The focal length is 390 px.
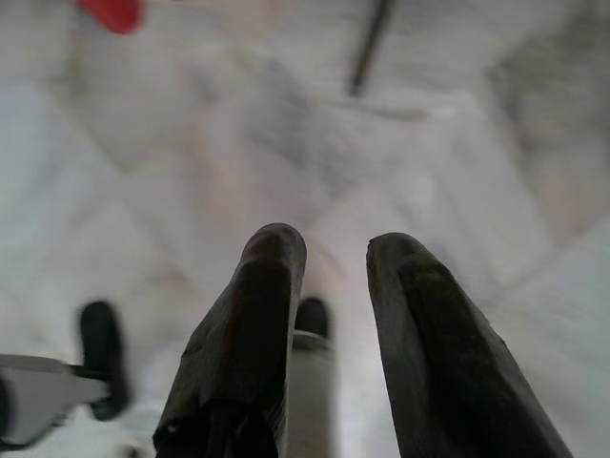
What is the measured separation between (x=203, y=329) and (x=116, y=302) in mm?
671

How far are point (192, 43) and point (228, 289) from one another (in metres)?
0.846

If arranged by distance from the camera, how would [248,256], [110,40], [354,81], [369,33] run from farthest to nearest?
[110,40] → [354,81] → [369,33] → [248,256]

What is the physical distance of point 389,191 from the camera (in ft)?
2.148

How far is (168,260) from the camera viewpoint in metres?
0.660

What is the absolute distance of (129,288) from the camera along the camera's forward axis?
2.154 ft

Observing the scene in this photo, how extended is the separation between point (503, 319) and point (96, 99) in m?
0.911

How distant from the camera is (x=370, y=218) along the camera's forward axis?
25.75 inches

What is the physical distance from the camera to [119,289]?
65.7 cm

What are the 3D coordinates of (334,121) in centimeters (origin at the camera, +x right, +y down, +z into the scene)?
(5.1, -17.8, 66.0)

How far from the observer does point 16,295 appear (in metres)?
0.664

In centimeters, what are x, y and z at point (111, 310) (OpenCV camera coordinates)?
(-33.0, 14.5, 65.6)

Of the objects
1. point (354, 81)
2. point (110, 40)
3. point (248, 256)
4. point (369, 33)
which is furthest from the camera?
point (110, 40)

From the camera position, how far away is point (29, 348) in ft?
2.157

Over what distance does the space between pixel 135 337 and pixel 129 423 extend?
0.146 m

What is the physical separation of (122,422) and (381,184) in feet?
1.958

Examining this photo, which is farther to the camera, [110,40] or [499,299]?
[110,40]

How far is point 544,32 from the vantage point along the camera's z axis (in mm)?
843

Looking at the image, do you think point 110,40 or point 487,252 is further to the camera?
point 110,40

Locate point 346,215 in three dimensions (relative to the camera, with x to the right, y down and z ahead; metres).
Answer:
(0.072, -0.018, 0.655)

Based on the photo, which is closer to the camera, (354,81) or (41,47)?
(354,81)

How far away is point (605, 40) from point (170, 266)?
1.038 meters

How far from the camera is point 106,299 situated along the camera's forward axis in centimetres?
65.7
